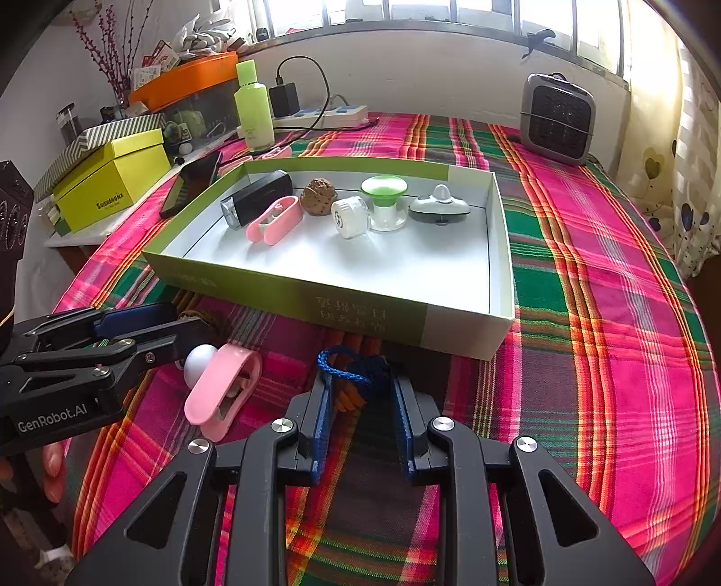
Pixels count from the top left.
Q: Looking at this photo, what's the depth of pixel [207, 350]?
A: 125 mm
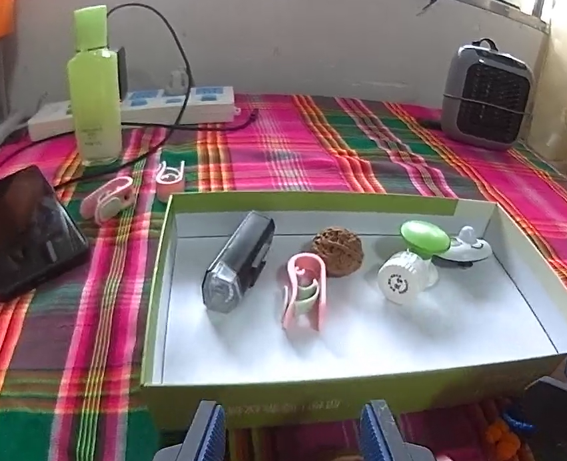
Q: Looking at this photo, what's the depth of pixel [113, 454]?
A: 149 mm
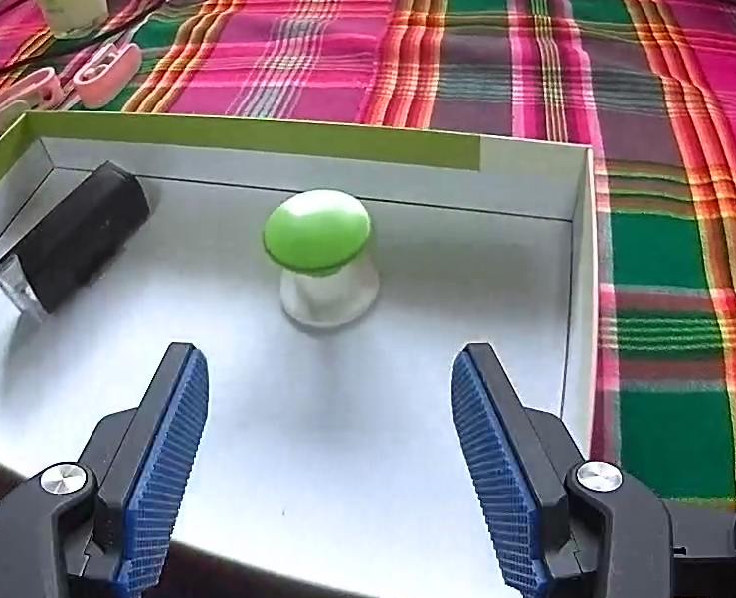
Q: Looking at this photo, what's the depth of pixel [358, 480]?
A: 168 mm
